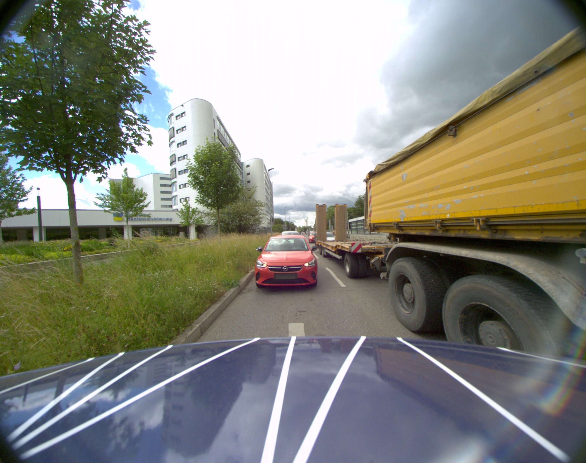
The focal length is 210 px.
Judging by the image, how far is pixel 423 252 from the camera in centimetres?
323

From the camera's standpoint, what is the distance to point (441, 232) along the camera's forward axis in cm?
216

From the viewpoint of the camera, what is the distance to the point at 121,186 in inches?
635

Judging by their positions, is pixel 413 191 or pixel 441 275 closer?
pixel 413 191

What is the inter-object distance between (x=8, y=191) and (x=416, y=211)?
23.2 meters

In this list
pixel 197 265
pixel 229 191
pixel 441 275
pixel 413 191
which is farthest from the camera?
pixel 229 191

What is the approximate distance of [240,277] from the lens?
6.68 metres

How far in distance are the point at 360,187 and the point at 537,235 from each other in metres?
3.33

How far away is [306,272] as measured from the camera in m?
5.33

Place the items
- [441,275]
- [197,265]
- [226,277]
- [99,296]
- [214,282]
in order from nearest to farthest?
[441,275] → [99,296] → [214,282] → [226,277] → [197,265]

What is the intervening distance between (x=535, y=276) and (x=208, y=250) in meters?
8.03

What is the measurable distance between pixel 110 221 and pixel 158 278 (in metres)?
37.0

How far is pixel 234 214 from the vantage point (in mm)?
20202

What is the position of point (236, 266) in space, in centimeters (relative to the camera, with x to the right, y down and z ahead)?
(-208, 119, 744)

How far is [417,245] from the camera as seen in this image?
278cm

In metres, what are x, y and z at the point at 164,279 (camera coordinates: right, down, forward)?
(-3.35, 1.17, 5.32)

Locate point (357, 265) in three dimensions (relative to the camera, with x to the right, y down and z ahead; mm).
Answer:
(1908, 939, 6203)

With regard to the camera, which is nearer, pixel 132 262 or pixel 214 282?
pixel 214 282

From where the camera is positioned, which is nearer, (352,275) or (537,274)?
(537,274)

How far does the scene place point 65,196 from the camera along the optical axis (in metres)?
3.95

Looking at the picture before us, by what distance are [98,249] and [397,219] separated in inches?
805

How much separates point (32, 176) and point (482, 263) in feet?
24.2

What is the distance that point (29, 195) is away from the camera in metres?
14.3
